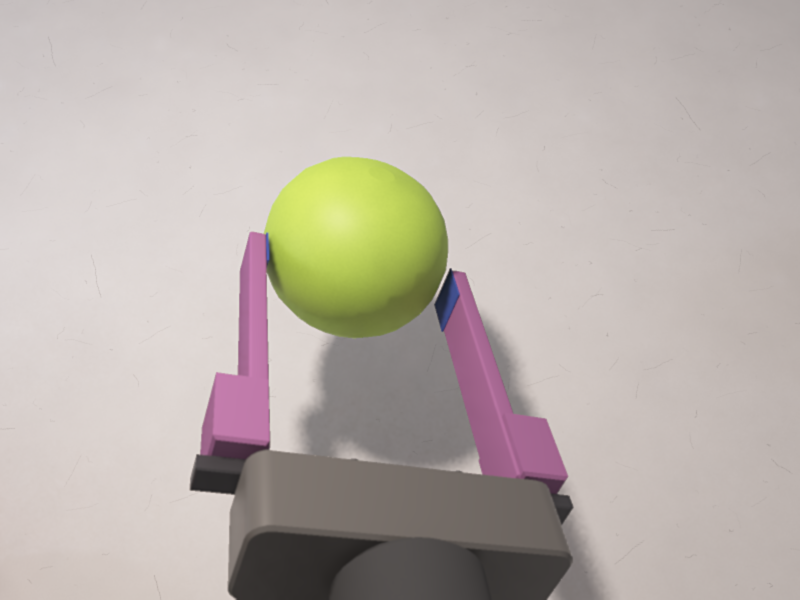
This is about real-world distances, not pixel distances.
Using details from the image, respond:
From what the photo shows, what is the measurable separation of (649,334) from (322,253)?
233 mm

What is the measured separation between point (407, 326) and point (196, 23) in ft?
0.96

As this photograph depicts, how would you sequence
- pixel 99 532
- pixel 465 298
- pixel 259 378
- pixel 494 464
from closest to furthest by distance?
pixel 259 378 → pixel 494 464 → pixel 465 298 → pixel 99 532

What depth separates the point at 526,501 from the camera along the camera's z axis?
256 mm

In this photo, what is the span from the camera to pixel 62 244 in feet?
1.66

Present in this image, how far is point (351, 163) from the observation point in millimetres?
348

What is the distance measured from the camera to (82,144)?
54.7 cm

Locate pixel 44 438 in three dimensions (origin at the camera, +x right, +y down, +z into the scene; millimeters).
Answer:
(-189, 73, 443)

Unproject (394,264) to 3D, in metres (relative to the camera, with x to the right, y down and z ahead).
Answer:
(-0.002, -0.014, 0.330)

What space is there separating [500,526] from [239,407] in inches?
3.39

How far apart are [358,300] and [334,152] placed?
0.23 meters

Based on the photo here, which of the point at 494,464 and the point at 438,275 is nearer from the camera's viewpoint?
the point at 494,464

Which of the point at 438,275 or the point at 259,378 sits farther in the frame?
the point at 438,275

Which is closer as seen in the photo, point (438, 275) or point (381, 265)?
point (381, 265)

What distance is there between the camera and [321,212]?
329 mm

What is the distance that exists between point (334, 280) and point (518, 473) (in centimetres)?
10.6

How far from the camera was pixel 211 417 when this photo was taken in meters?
0.26

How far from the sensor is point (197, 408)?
452mm

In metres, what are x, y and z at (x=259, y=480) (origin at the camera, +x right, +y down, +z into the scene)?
(-0.039, 0.050, 0.231)

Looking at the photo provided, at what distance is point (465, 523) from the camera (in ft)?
0.79

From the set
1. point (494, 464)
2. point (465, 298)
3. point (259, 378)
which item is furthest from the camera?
point (465, 298)

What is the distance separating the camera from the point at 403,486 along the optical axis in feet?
0.80

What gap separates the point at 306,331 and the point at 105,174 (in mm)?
177
